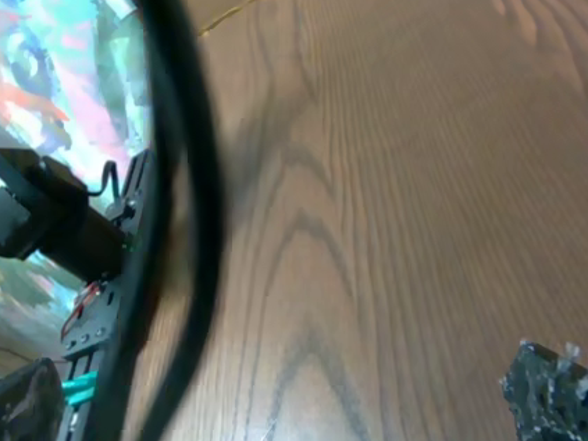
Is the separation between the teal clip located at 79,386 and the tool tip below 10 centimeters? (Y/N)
N.
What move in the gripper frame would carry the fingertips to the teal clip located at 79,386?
Left by 15.6 centimeters, down by 19.0 centimeters, forward by 20.4 centimeters.
